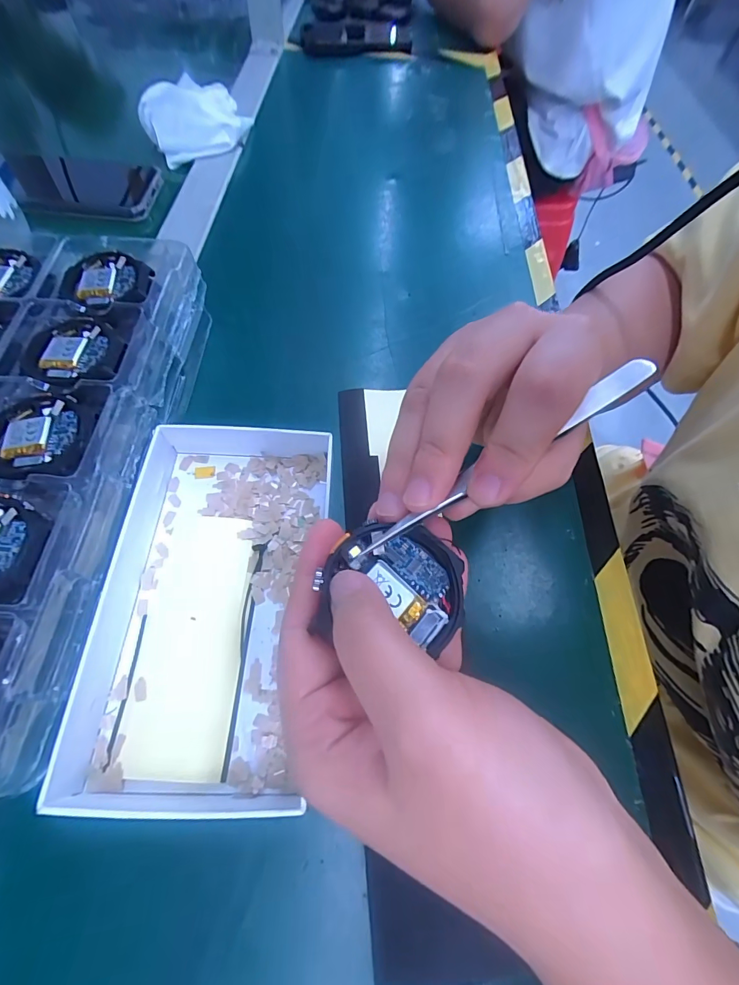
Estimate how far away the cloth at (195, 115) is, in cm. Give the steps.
Endpoints: (145, 133), (235, 102)
Physical size ≈ 9.7 cm
Size in pixels = √((235 - 145)² + (133 - 102)²) = 95 px
Focal length ≈ 410 px
Depth = focal length · physical size / size in pixels = 410 · 9.7 / 95 = 41.9 cm
